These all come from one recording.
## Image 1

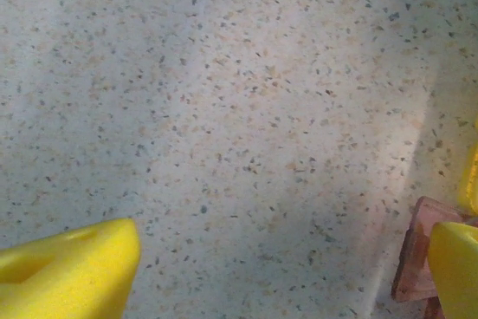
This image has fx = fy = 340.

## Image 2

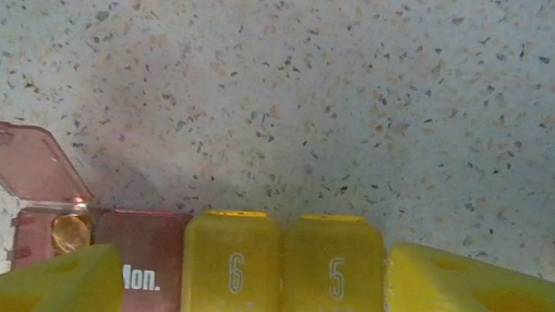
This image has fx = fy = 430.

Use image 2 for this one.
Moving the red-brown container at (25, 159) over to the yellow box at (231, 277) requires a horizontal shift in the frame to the right.
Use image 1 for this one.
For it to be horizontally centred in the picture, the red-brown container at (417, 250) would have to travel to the left.
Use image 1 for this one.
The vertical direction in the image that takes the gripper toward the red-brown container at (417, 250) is down.
